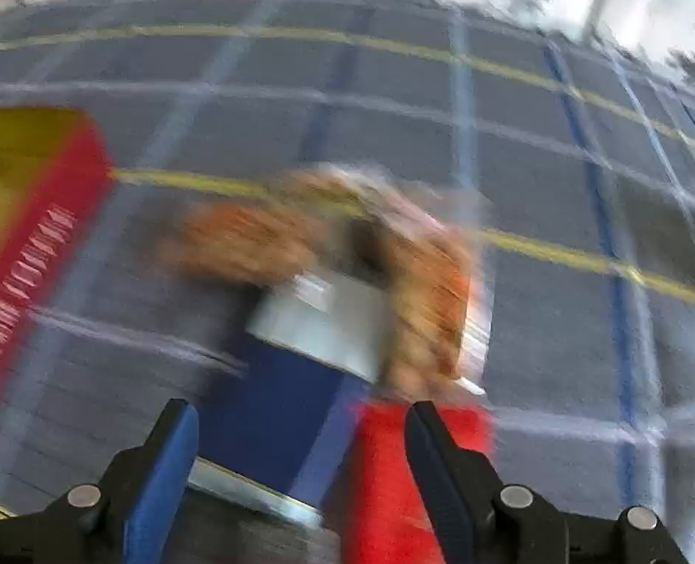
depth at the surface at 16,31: 0.42 m
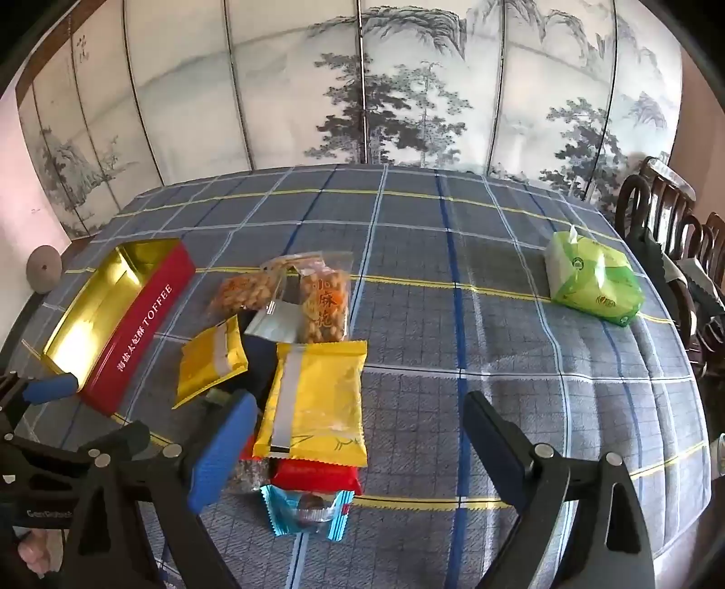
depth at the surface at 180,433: 0.19 m
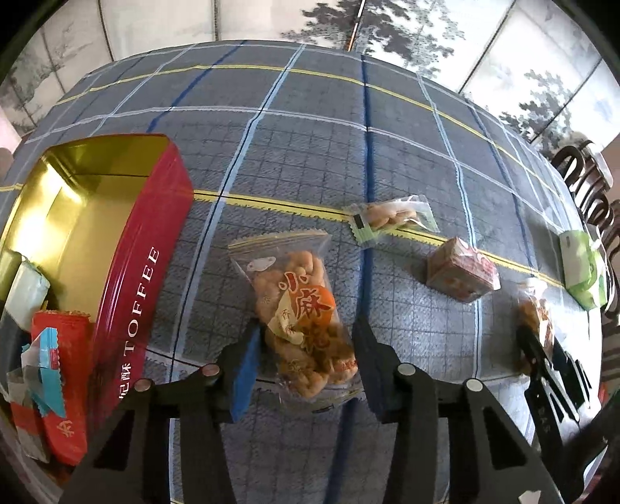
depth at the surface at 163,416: 0.06 m
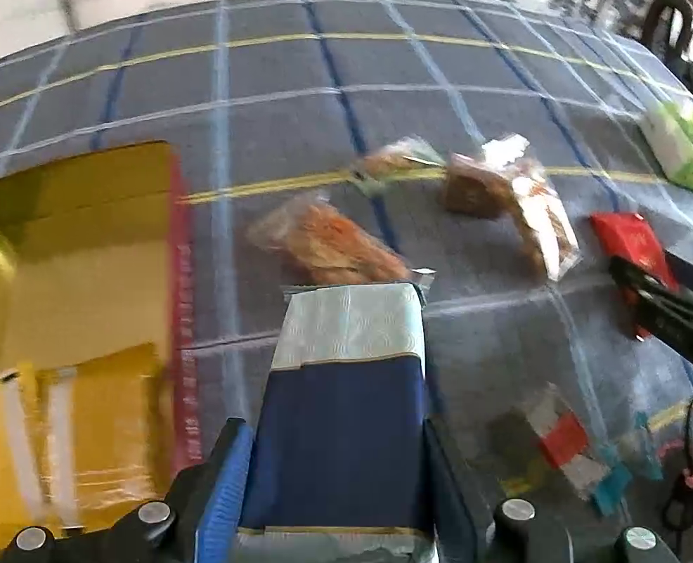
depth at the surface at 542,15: 0.54 m
